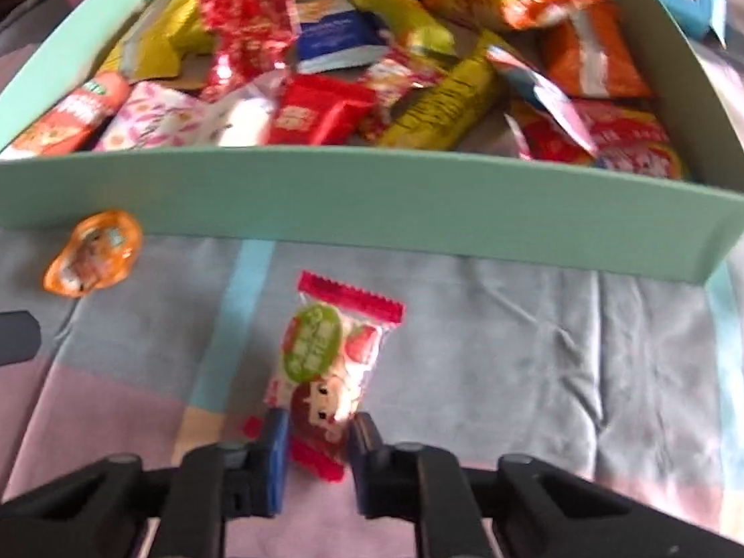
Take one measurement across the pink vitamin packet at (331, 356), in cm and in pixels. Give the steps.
Physical span: about 5.6 cm
Edge pixels: (297, 462), (355, 287)
Span in pixels = sqrt((355 - 297)^2 + (462 - 287)^2) = 184 px
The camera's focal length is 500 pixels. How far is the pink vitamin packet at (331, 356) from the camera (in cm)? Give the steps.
Depth = focal length * physical span / span in pixels = 500 * 5.6 / 184 = 15.2 cm
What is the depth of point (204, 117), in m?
0.234
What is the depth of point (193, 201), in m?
0.199
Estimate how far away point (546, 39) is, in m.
0.243
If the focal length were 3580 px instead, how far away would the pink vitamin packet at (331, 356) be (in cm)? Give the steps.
Depth = focal length * physical span / span in pixels = 3580 * 5.6 / 184 = 109.0 cm
